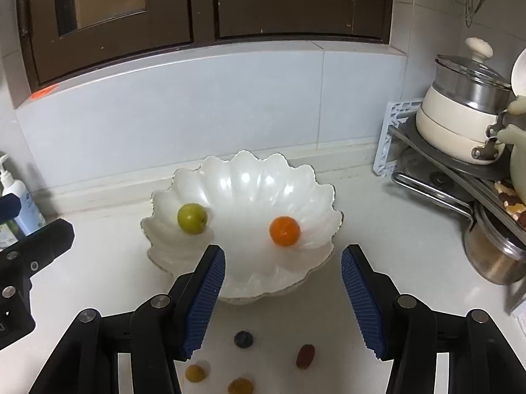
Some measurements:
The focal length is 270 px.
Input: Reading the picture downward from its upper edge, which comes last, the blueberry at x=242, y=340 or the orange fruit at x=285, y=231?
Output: The blueberry.
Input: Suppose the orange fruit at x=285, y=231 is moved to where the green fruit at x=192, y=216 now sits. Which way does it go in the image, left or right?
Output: Left.
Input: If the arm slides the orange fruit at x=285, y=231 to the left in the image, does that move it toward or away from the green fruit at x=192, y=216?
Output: Toward.
